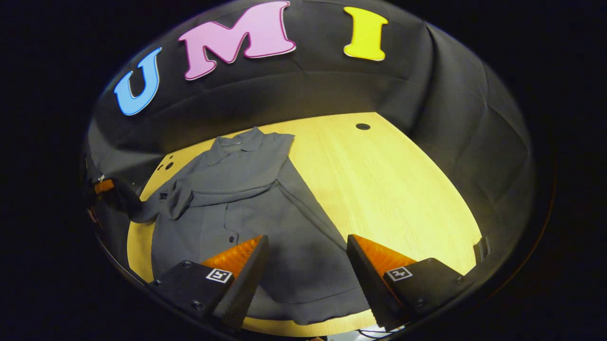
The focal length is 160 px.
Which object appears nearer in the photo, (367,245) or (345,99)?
(367,245)

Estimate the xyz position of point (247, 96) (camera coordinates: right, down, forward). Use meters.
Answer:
(-0.193, -0.300, 0.429)

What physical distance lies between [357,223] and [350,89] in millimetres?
511

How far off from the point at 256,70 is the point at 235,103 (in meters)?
0.155

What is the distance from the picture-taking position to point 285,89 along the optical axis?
436 mm

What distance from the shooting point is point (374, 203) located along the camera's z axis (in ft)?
0.912

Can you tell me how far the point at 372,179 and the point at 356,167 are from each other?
0.176ft

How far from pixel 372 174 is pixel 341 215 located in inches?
5.52

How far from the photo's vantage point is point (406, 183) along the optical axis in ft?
0.987

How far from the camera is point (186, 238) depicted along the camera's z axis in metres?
0.239

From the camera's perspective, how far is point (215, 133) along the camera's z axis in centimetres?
55.2

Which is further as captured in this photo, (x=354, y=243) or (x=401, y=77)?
(x=401, y=77)

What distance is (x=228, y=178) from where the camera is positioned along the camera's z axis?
370 millimetres

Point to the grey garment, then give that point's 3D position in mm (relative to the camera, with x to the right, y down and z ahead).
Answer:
(246, 208), at (-121, 82, 296)

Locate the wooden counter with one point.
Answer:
(379,180)

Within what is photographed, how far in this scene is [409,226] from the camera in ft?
0.733

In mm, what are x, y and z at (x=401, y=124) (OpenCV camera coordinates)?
(441, -259, 557)

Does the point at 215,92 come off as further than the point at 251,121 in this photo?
No

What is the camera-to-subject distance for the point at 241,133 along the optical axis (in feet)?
1.760
